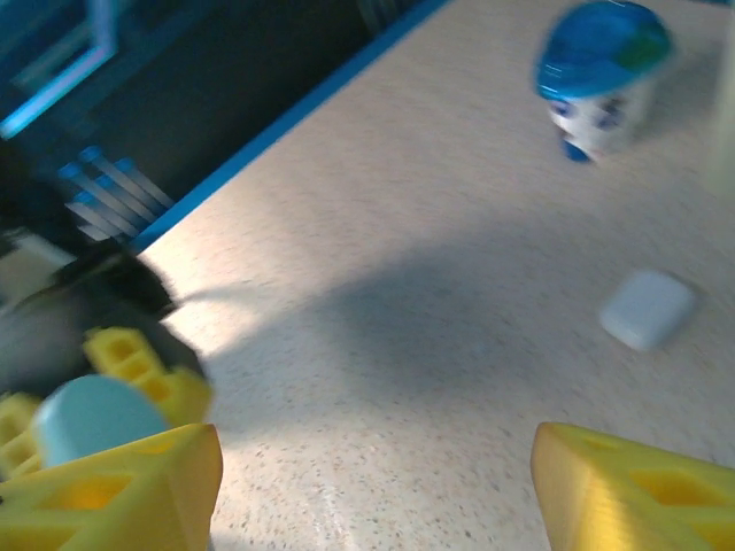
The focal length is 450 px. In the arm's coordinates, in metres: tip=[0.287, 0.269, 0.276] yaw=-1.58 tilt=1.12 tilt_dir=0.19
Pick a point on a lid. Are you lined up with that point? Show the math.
Lid: pixel (603, 45)
Where the gripper would land if lowered straight down: (527, 549)
Gap right in the picture ~ 0.140 m
Gap up in the picture ~ 0.330 m
Picture right, in the arm's axes = (cos(yaw), sin(yaw)) = (cos(-1.58), sin(-1.58)) = (-0.009, -1.000)
Picture up, in the arm's axes = (-sin(yaw), cos(yaw)) = (1.000, -0.009)
Move = gap right * picture right + gap up * picture up = 0.140 * (-0.009, -1.000) + 0.330 * (1.000, -0.009) = (0.329, -0.143) m
Target = tip + move = (0.287, 0.269) + (0.329, -0.143) = (0.616, 0.126) m
Length of the move = sqrt(0.329**2 + (-0.143)**2) = 0.359 m
Lined up (within 0.02 m)? 0.359 >= 0.02, so no
